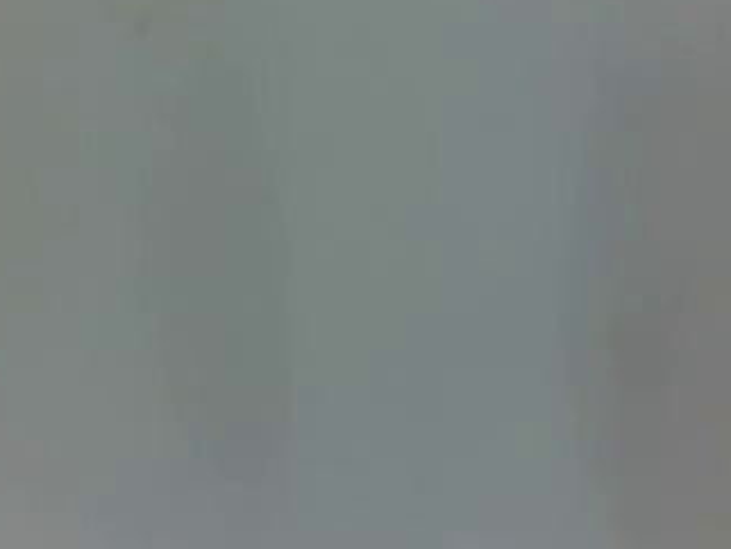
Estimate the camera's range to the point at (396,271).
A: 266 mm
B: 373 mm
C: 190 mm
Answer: B
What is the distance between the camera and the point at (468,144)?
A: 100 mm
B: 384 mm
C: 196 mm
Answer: B
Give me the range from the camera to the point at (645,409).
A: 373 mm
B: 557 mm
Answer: A
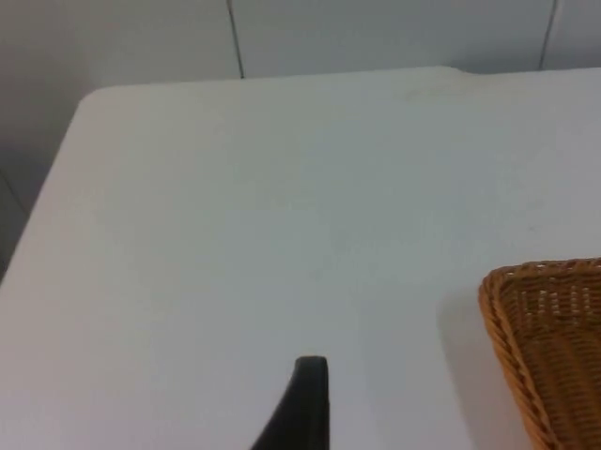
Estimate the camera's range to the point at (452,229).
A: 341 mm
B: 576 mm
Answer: B
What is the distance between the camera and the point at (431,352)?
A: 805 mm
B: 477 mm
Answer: B
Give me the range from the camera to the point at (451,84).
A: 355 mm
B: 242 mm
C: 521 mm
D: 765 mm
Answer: D
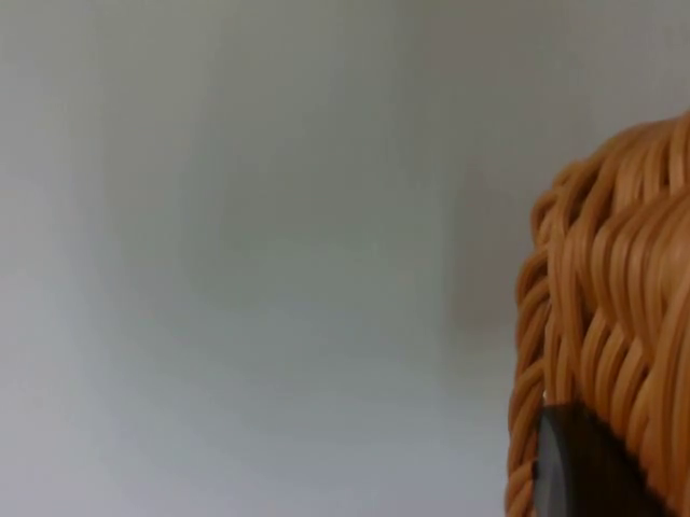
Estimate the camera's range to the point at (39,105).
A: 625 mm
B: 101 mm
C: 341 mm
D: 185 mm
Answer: D
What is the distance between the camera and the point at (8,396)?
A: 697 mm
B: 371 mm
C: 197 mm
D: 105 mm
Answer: C
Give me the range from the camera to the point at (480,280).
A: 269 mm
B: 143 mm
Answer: A
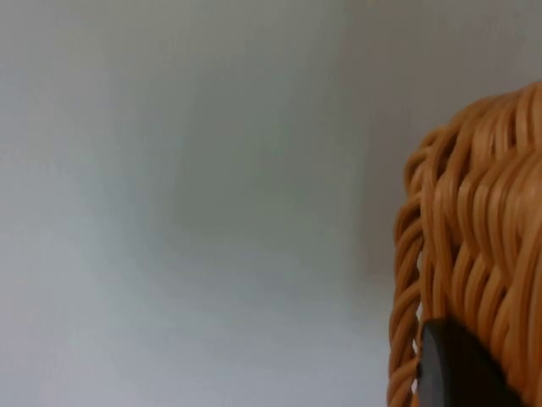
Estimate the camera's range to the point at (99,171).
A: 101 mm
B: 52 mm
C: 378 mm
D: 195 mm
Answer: D
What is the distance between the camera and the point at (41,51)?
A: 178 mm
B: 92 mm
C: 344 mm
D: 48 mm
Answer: A
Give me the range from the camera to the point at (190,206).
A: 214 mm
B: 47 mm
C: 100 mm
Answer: A
